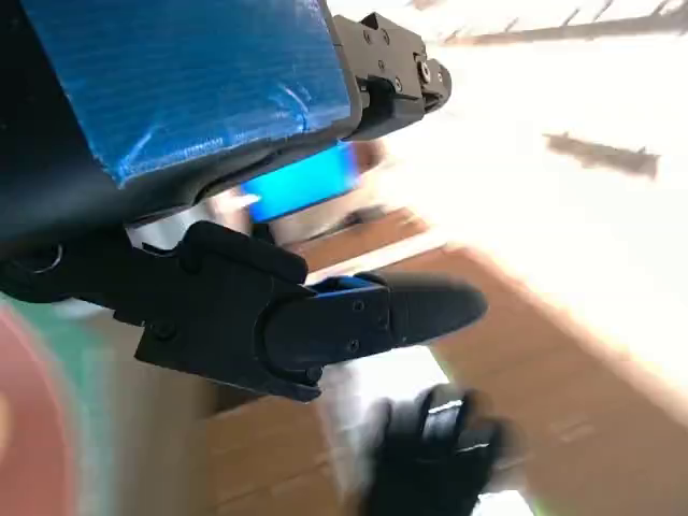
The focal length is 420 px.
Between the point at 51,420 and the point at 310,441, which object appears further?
the point at 310,441

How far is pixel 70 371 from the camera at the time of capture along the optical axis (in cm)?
44.0

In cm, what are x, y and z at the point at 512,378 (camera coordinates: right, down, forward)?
(86.4, 60.1, 213.3)

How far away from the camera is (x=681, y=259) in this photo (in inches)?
84.54

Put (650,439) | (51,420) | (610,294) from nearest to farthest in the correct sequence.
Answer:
(51,420) < (650,439) < (610,294)

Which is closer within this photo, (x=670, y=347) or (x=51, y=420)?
(x=51, y=420)

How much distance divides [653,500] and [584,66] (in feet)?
6.827

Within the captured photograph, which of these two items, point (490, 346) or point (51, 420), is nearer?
point (51, 420)

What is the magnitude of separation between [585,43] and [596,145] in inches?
21.59

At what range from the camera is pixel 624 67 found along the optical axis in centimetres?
207.4

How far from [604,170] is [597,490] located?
167.6cm

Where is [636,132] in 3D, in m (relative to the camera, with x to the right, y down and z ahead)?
(1.520, -0.660, 2.152)

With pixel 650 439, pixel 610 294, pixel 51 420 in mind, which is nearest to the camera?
pixel 51 420

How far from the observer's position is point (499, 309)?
8.272ft

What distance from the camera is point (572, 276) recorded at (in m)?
2.608

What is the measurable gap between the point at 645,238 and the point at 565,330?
0.660m

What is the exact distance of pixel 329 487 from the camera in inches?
71.45

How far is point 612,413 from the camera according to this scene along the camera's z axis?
189.6 centimetres

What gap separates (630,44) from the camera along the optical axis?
2.002 meters

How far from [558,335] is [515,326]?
0.737 feet

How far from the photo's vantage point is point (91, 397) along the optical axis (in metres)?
0.464

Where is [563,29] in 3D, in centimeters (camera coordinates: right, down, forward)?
(120.7, -125.9, 227.3)

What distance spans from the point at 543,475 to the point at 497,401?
15.09 inches
